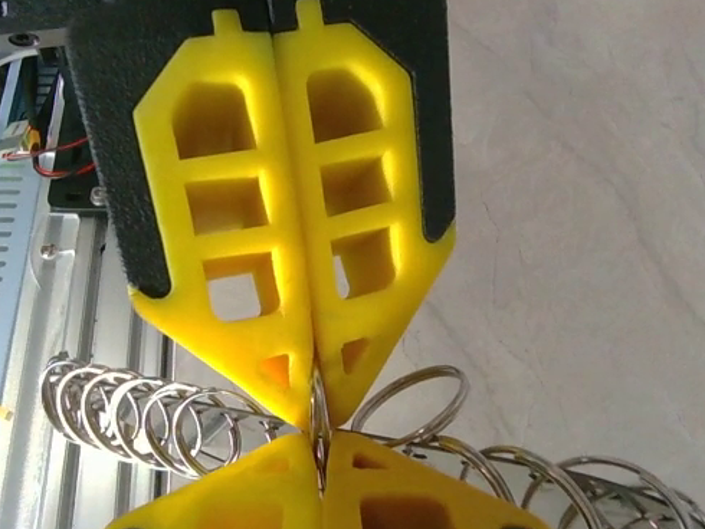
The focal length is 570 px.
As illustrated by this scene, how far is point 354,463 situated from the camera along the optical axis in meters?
0.082

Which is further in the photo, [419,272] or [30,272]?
[30,272]

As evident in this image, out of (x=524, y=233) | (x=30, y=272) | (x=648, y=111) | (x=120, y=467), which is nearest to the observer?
(x=120, y=467)

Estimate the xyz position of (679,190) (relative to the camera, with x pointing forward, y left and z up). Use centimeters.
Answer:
(48.5, -27.0, 6.2)

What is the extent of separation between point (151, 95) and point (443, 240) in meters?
0.048

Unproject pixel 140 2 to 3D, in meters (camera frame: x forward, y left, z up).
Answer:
(0.070, 0.027, 0.034)

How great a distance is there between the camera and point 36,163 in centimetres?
36.9

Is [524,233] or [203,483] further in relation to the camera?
[524,233]

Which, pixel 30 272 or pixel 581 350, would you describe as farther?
pixel 581 350

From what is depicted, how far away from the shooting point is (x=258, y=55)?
7.4 centimetres

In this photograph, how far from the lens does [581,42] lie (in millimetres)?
549

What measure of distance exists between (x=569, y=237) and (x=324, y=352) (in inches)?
15.49

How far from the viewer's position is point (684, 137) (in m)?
0.515

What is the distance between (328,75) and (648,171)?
0.482m

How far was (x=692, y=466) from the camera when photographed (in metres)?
0.378

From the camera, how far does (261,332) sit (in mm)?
83

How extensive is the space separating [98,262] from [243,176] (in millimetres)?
324

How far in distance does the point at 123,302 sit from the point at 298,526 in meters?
0.320

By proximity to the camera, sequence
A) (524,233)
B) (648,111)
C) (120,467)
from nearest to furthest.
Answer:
(120,467) → (524,233) → (648,111)

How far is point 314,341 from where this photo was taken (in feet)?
0.288

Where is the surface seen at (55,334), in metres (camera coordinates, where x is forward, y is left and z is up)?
(0.334, 0.182, -0.043)

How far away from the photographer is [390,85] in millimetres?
81

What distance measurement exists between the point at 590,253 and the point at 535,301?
0.066 m
